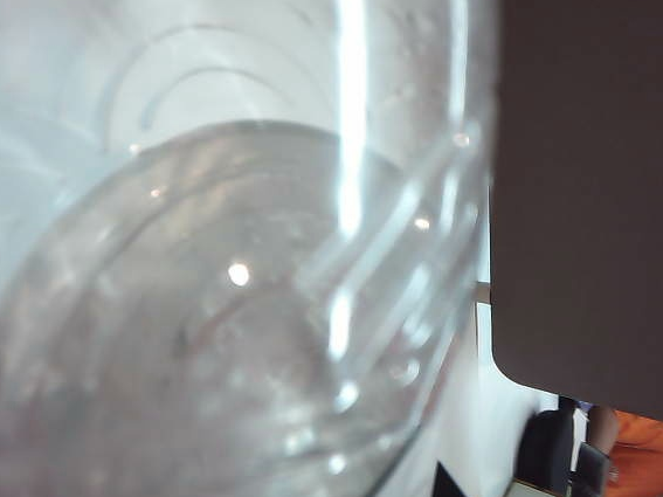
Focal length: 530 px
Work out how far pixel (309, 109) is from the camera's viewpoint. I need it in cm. About 31.7 cm.
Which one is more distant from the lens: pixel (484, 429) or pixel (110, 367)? Pixel (484, 429).
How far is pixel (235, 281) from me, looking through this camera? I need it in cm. About 28.0 cm.
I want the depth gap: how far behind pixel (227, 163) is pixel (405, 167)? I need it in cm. About 15.1 cm.
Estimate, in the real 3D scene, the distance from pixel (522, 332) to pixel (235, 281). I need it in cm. About 37.3 cm.
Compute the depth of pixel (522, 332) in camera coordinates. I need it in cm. About 55.0 cm.
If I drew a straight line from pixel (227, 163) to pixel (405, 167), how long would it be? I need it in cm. About 18.8 cm.
